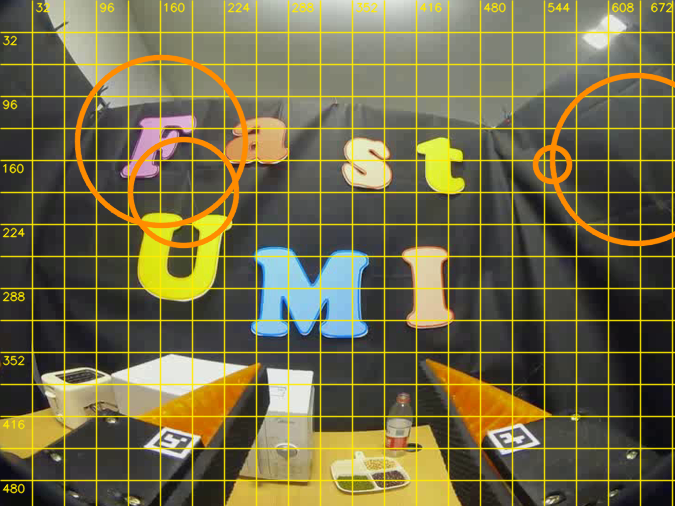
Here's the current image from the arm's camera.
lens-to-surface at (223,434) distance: 3.1 inches
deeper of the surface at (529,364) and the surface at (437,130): The surface at (437,130)
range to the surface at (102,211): 32.4 inches
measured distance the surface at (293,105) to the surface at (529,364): 54.3 inches
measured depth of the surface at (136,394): 17.1 inches
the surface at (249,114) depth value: 39.2 inches
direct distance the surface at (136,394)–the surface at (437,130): 53.8 inches
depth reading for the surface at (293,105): 40.6 inches
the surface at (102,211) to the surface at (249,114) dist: 27.4 inches
